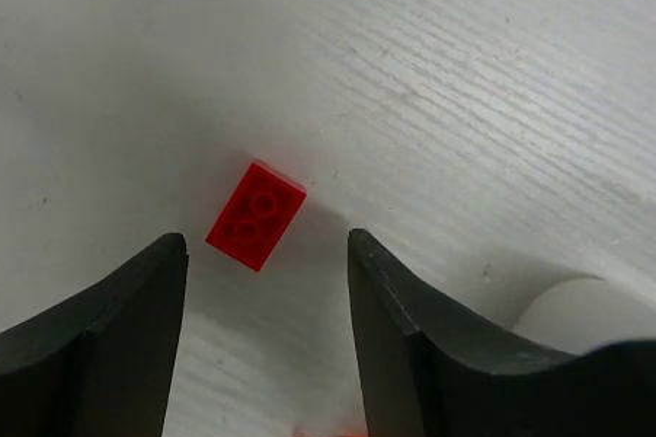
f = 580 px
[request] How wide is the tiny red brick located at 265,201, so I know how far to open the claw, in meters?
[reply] 0.016 m
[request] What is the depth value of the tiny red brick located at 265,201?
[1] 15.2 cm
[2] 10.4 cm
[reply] [1]
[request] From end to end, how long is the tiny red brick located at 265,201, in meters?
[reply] 0.026 m
